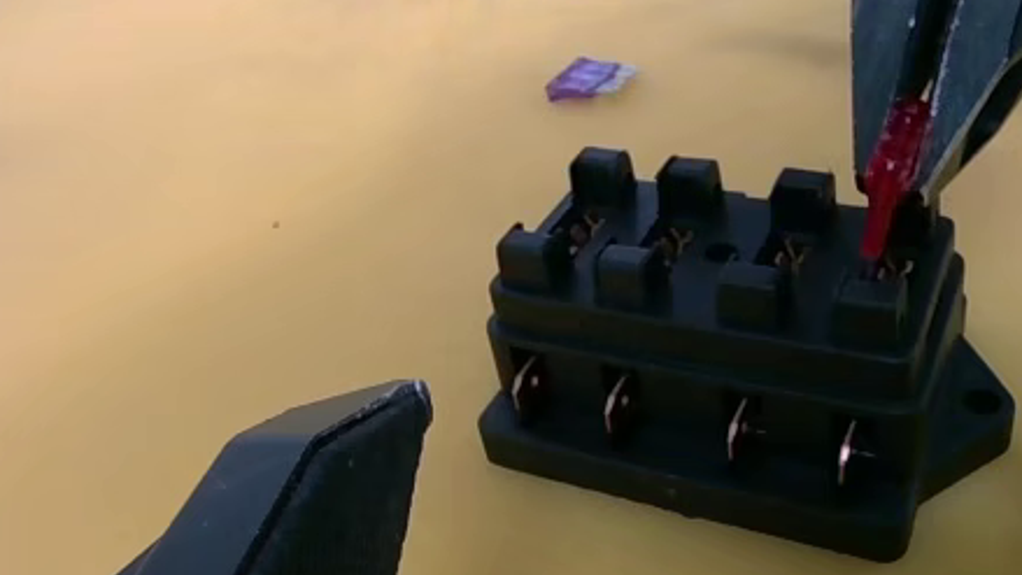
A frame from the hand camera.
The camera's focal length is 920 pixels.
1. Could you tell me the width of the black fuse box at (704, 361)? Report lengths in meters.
0.051 meters.
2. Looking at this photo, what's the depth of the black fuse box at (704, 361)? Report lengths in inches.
4.9 inches.
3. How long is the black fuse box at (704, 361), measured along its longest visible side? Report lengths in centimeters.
7.7 centimeters.
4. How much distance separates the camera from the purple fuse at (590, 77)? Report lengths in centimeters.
24.0 centimeters.
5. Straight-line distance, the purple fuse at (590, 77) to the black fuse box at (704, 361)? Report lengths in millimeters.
136 millimeters.
